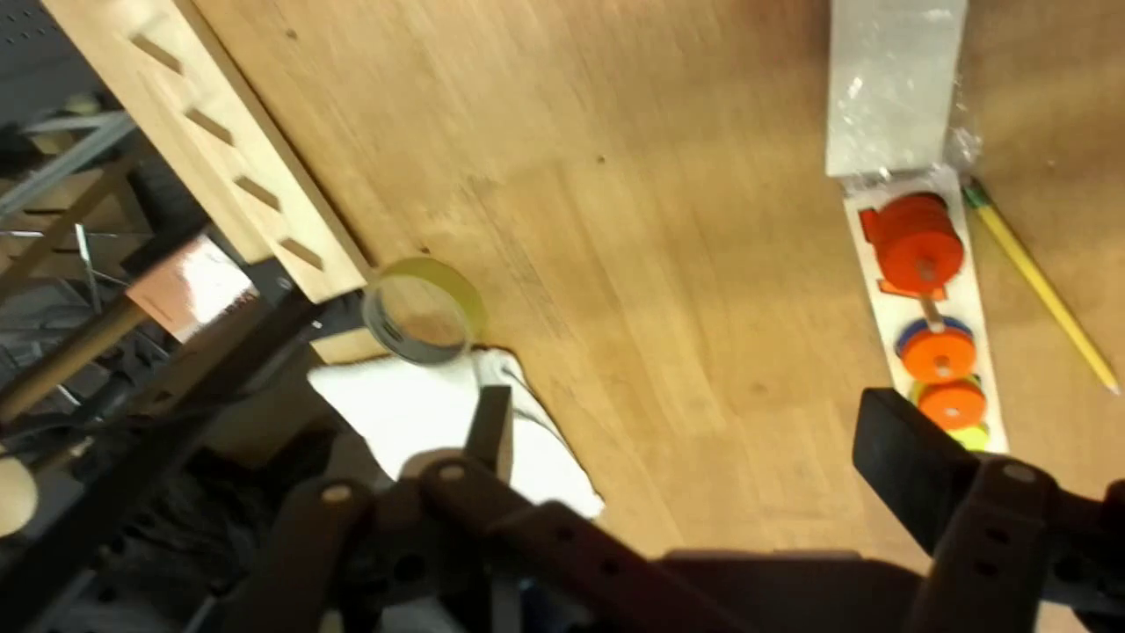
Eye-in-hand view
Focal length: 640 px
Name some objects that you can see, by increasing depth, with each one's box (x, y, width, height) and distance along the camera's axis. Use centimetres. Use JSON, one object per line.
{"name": "yellow pencil", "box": [962, 178, 159, 217], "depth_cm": 33.4}
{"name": "slotted wooden rack", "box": [44, 0, 325, 302], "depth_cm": 37.9}
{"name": "clear tape roll", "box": [362, 258, 124, 108], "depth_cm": 44.3}
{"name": "white cloth", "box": [308, 349, 296, 170], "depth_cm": 52.5}

